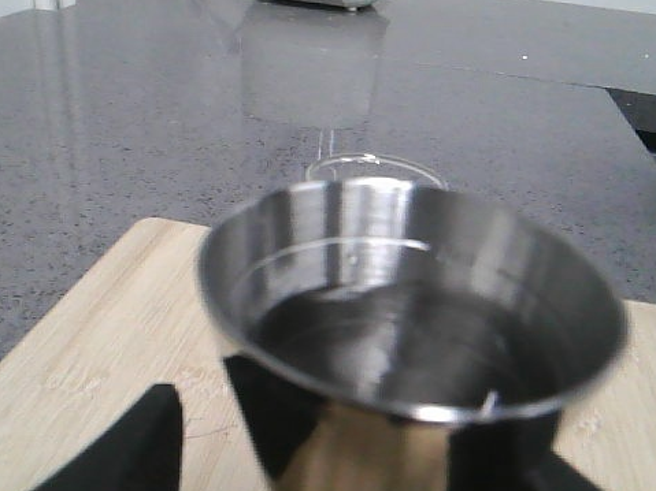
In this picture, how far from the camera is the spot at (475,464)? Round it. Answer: 0.06 metres.
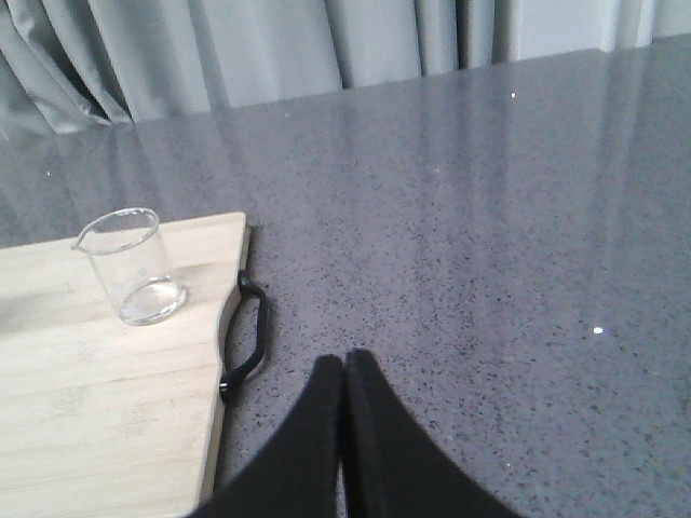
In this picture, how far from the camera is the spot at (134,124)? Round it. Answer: 0.72 metres.
